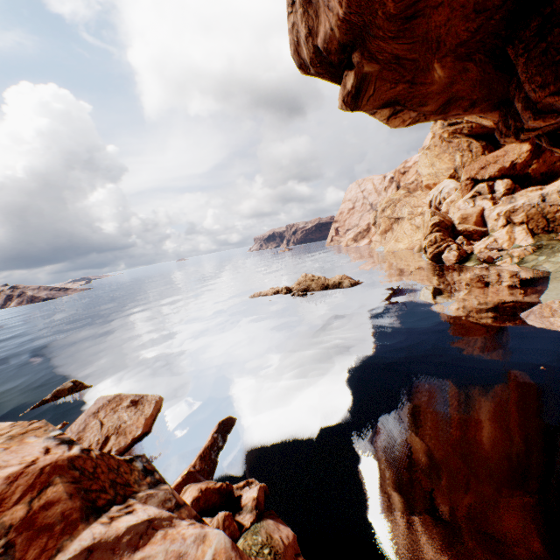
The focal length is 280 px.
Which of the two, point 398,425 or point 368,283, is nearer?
point 398,425

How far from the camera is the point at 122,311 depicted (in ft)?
185

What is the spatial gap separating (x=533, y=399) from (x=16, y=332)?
252ft

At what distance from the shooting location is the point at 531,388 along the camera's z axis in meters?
12.9

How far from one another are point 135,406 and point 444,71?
2697 cm

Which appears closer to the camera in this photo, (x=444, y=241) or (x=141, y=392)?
(x=141, y=392)

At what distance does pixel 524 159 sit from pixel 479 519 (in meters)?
53.0

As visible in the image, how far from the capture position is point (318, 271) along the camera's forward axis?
5900 centimetres

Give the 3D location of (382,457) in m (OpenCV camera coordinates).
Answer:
(3.93, 6.77, 10.70)

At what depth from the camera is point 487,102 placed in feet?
64.6

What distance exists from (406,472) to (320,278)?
105 ft

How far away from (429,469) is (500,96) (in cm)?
2351

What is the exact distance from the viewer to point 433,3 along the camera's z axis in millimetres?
14305

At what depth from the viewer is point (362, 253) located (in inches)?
3014

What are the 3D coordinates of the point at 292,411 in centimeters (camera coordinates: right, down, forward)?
(65, 679, 1444)

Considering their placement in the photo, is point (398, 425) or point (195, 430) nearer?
point (398, 425)

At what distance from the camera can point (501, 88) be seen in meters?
18.6

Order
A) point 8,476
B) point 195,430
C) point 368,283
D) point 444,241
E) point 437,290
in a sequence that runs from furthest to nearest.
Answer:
point 444,241 → point 368,283 → point 437,290 → point 195,430 → point 8,476

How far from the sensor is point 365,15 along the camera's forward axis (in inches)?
610

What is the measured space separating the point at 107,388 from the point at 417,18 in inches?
1221

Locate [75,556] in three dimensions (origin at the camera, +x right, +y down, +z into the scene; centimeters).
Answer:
(-245, 332, 336)

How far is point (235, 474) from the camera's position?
36.5ft

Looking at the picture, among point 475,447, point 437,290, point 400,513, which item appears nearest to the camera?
point 400,513
